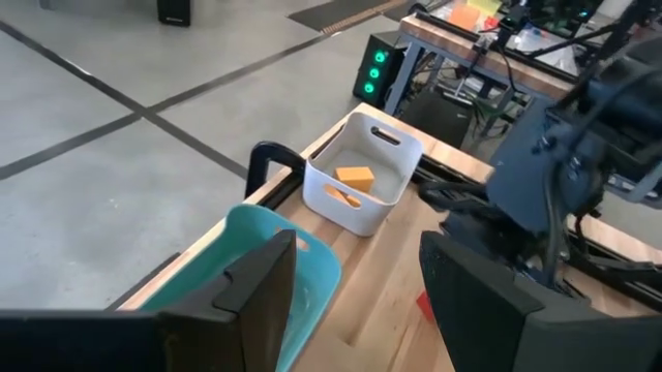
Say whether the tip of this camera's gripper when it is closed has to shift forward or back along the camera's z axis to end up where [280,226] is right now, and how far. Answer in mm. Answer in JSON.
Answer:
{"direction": "forward", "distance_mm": 268}

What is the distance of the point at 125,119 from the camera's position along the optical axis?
1771 millimetres

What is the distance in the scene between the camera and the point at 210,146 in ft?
5.80

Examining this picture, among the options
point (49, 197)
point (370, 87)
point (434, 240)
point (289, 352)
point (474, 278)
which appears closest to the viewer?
point (474, 278)

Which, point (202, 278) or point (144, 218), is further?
point (144, 218)

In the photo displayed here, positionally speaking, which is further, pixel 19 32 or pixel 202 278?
pixel 19 32

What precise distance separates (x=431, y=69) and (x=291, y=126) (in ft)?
3.83

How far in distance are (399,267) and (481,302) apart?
40.7cm

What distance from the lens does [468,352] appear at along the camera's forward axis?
7.7 centimetres

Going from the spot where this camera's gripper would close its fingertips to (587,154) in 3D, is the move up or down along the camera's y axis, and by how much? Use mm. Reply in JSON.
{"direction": "up", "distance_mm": 46}

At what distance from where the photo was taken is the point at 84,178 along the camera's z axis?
1.45 metres

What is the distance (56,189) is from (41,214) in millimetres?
135

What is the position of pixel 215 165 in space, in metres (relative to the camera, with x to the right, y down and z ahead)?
(-0.593, -0.117, 1.685)

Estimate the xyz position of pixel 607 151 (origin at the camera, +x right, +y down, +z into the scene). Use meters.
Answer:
(0.211, -0.029, 0.255)

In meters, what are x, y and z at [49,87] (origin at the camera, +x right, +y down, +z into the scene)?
(-1.552, -0.556, 1.809)

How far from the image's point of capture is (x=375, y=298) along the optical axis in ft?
1.38

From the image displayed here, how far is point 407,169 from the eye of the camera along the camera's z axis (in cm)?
57.3

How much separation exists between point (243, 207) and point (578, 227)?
551 mm

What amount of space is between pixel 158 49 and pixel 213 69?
439 millimetres

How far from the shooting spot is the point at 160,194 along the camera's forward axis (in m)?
1.49

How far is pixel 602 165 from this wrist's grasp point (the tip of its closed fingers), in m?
0.25

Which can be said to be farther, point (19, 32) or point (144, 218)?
point (19, 32)

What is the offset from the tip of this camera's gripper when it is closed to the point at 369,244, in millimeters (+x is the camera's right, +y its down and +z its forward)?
(42, 60, 371)

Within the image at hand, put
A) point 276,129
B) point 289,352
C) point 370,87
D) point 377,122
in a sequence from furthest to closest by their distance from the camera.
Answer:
1. point 370,87
2. point 276,129
3. point 377,122
4. point 289,352

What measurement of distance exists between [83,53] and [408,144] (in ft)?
8.01

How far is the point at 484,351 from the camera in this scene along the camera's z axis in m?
0.07

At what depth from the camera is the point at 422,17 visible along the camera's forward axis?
1470 mm
